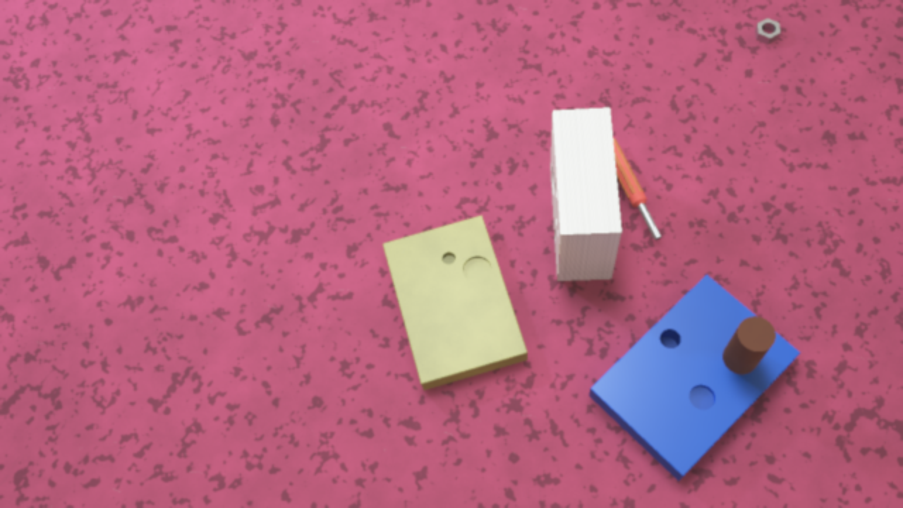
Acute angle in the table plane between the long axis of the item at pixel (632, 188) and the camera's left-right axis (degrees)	70
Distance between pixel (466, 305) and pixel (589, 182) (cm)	13.9
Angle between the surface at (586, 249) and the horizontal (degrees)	90
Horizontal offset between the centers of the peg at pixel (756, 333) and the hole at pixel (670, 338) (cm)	5.3
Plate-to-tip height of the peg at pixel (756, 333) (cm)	5.5
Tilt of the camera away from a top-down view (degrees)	25
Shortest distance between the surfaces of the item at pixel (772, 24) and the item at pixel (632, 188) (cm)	17.1
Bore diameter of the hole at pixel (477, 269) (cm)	2.3
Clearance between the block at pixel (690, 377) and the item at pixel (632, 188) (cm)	5.0
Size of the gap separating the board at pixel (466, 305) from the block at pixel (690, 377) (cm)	5.5
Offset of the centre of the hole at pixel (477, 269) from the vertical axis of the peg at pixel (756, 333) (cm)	21.5
